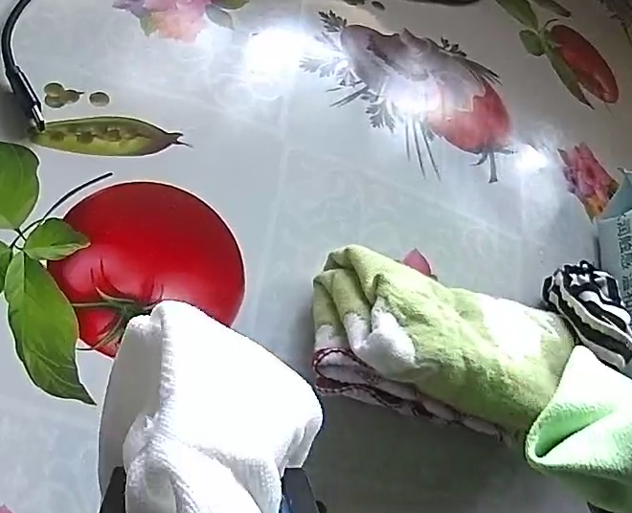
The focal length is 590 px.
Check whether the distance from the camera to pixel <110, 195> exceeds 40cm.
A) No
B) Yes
A
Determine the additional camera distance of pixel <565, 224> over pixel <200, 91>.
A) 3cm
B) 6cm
B
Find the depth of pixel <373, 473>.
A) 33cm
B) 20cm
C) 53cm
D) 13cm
B
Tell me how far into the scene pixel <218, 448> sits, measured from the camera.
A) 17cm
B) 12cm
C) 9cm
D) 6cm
C
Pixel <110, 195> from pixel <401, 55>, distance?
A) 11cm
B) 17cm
B
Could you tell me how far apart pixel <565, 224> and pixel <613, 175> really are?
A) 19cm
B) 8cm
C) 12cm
B
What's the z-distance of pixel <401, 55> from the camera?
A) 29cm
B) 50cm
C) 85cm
A
